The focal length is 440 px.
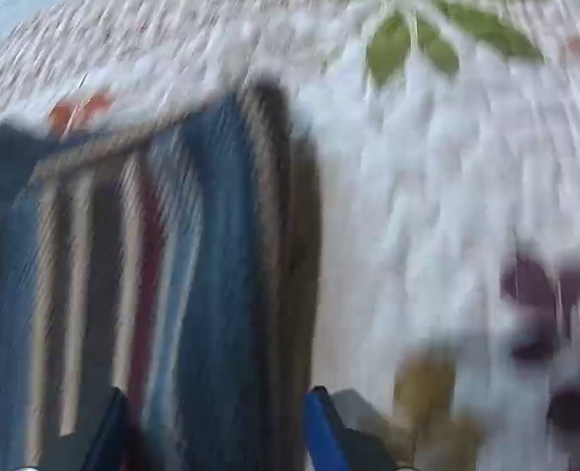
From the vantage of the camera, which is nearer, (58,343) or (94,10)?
(58,343)

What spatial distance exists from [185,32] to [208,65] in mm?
42

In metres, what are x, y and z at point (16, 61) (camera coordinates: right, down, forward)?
(-0.227, -0.162, 0.300)

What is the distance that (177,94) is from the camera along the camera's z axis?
0.689 feet

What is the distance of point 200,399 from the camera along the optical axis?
0.123 metres

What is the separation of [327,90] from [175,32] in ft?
0.375

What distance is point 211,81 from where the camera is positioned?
207 mm

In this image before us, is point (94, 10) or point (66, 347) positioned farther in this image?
point (94, 10)

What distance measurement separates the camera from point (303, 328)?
0.466 ft

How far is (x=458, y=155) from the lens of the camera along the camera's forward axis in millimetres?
153

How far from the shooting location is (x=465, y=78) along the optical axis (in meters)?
0.165

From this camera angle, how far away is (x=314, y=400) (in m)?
0.108

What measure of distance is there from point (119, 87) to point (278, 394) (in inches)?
7.62

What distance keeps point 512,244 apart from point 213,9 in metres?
0.209

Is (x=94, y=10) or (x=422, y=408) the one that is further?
(x=94, y=10)

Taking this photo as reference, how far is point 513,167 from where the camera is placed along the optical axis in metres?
0.144

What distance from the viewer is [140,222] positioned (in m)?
0.160

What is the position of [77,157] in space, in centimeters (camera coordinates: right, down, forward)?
(-9.9, -4.0, 18.6)

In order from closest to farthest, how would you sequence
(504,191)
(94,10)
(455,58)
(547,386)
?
(547,386) → (504,191) → (455,58) → (94,10)

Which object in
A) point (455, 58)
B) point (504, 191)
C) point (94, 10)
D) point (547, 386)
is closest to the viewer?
point (547, 386)

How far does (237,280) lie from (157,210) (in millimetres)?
48

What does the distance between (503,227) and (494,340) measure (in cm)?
3.9

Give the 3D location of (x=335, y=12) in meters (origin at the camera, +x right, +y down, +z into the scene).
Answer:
(0.028, -0.117, 0.204)
